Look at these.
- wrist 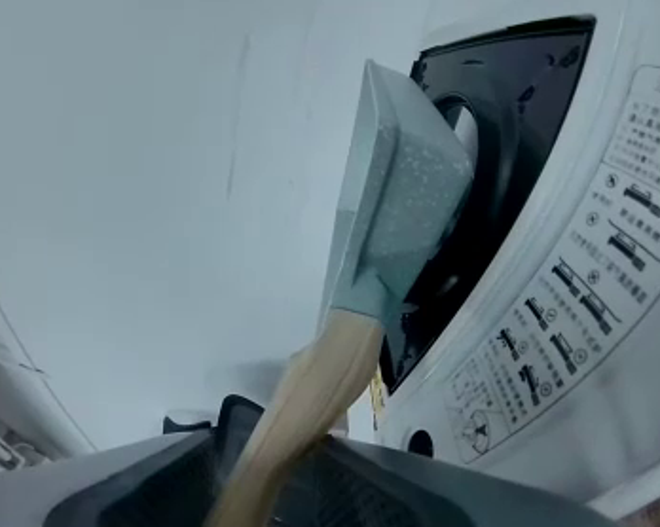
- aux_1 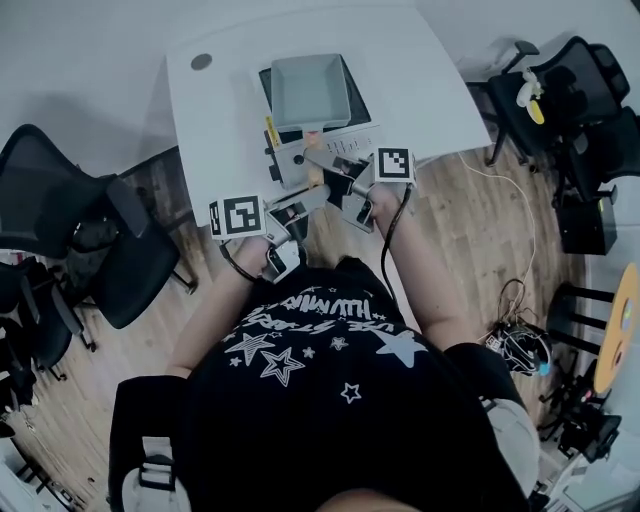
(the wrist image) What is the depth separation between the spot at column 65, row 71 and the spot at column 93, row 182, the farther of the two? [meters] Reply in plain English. It's 0.148 m farther away.
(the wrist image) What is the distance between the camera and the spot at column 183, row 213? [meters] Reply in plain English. It's about 0.626 m away.
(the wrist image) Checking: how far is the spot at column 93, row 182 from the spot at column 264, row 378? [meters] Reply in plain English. approx 0.833 m
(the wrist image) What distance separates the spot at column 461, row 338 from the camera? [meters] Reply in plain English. Around 0.129 m.
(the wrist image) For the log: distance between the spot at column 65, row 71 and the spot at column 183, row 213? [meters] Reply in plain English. Roughly 0.446 m.
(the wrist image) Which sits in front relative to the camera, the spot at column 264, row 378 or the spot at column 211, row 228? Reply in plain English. The spot at column 211, row 228.
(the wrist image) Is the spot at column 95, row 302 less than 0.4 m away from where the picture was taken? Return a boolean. False
